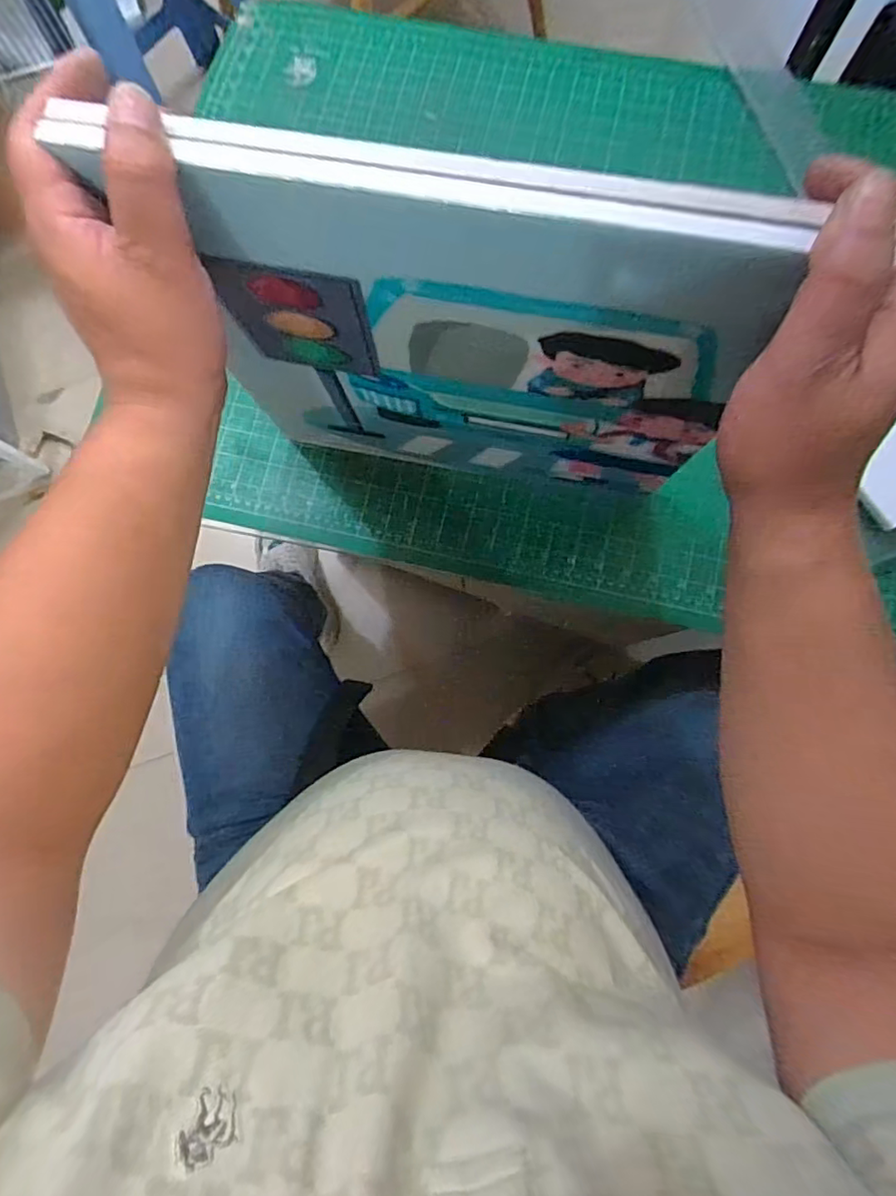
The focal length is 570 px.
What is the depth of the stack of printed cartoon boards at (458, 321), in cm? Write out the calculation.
Endpoints: (165, 130), (826, 221)
Actual span ≈ 42.2 cm
Apparent span = sqrt((826 - 165)^2 + (221 - 130)^2) = 667 px
Distance = focal length * actual span / apparent span = 570 * 42.2 / 667 = 36.1 cm
